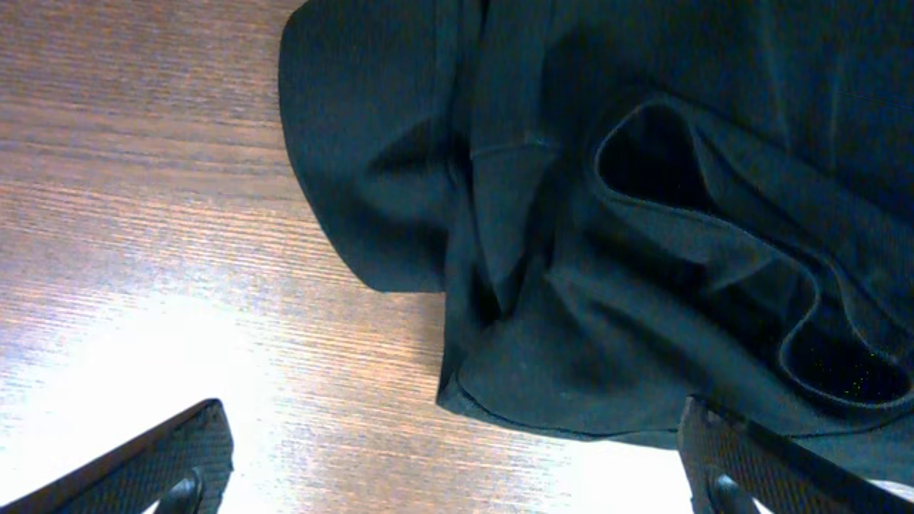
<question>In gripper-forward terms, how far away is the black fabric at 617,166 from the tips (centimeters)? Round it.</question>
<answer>about 8 centimeters</answer>
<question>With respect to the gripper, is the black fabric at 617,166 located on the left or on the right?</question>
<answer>right</answer>
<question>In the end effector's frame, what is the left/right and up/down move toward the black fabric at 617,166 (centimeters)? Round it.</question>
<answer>right 5 centimeters, then up 3 centimeters</answer>
